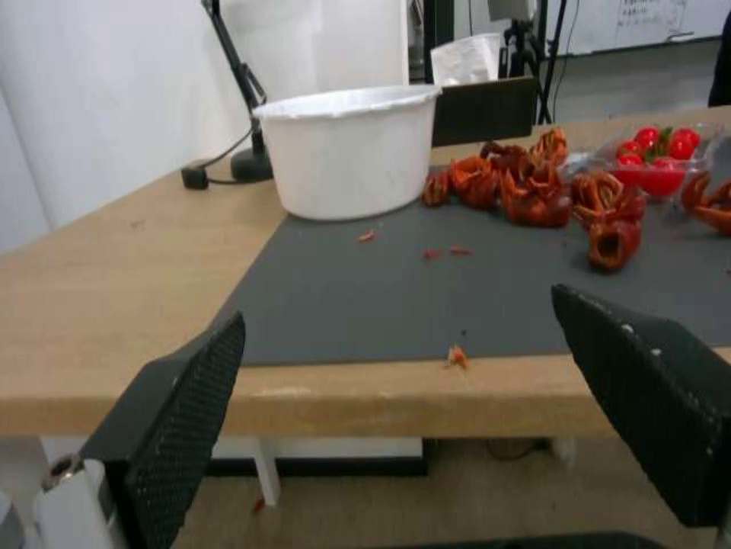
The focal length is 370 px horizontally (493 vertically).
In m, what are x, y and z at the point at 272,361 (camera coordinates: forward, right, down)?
(0.236, -0.060, 0.040)

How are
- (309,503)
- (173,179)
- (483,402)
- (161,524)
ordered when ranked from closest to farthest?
(161,524)
(483,402)
(173,179)
(309,503)

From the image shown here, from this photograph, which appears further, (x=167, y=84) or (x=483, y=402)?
(x=167, y=84)

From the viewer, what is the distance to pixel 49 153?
0.882m

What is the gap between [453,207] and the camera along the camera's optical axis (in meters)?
0.412

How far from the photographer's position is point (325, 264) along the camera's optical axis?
337 mm

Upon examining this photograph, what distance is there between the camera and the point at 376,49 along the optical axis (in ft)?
2.373

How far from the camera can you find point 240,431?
22.5 centimetres

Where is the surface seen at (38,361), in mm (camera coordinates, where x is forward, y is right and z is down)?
(279, -253, 48)

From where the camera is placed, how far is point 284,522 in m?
1.121

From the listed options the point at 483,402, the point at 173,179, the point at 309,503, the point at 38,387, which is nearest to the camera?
the point at 483,402

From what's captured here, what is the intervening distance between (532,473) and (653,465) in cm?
125.2

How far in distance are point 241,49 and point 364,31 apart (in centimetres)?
25.9

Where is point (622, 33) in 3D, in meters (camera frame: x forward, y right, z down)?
(2.083, 1.465, -1.049)

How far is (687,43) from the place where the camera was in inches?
81.85

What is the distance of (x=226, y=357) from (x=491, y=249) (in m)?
0.267

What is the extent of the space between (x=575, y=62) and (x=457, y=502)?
86.49 inches

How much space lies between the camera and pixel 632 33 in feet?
6.827

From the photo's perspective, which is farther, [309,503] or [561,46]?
[561,46]

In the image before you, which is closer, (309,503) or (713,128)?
(713,128)

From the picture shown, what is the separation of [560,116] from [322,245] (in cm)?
256.9

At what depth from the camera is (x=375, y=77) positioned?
0.740m

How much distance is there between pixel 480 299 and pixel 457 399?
3.28 inches
